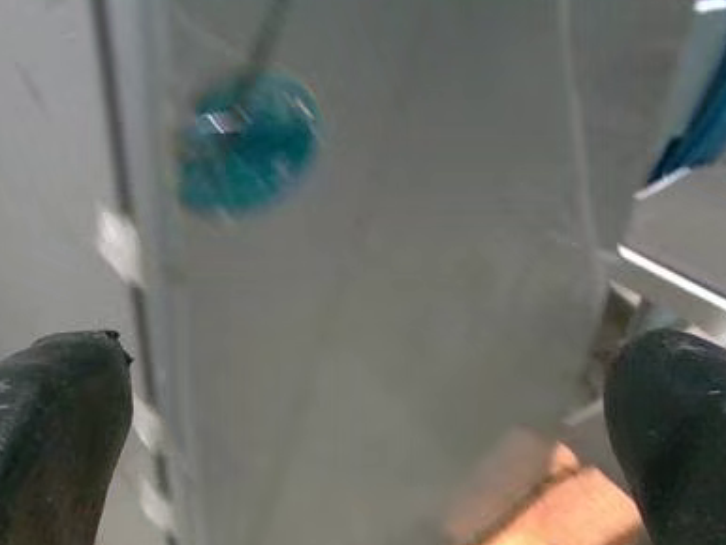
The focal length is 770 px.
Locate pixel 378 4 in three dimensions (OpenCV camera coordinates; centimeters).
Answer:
(0.6, -12.0, 35.4)

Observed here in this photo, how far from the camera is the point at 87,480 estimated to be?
8.2cm

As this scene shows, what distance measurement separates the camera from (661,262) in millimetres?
891

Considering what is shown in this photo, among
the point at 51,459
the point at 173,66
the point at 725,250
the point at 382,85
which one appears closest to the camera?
the point at 51,459

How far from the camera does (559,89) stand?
48.8 cm

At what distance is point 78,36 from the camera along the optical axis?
12.15 inches

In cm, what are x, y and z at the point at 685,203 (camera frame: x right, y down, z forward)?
(41.0, -8.6, 100.9)

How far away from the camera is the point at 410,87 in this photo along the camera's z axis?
0.392 meters

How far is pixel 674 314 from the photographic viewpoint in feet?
3.133

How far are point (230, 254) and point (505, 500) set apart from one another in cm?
52.5

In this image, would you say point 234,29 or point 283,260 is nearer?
point 234,29

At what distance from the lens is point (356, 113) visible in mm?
374

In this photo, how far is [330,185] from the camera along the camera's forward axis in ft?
1.258

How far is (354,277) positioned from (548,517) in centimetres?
51.6

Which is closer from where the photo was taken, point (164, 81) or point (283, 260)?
point (164, 81)

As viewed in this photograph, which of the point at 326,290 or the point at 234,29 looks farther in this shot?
the point at 326,290

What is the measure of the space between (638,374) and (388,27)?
296mm

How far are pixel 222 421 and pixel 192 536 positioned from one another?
0.093 meters

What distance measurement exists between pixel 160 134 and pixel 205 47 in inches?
1.51

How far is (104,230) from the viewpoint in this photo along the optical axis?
36.5 cm

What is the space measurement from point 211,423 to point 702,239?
0.731 meters

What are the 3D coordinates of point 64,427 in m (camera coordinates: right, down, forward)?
(-0.030, 0.015, 0.074)

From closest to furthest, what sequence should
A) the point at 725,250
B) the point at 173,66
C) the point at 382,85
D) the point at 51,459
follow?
the point at 51,459
the point at 173,66
the point at 382,85
the point at 725,250
